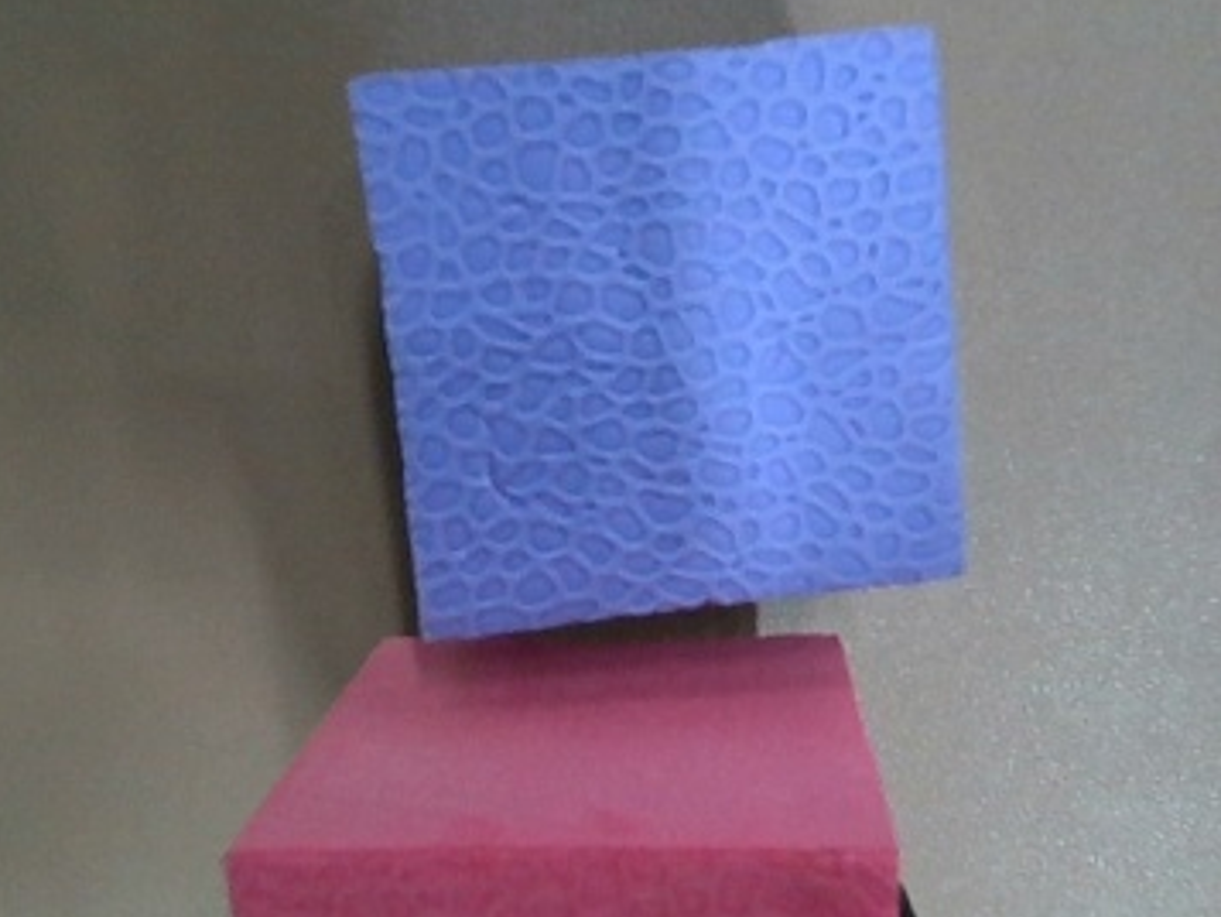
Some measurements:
- Tearing strips off a print of this image starting at its top, which of the pink block at (566,894) or the purple block at (665,265) is torn away first?
A: the pink block
B: the purple block
- B
- If you pan a magnifier upward starting at the photo's bottom edge, which of the pink block at (566,894) or the purple block at (665,265) does it pass over first?
A: the purple block
B: the pink block
- B
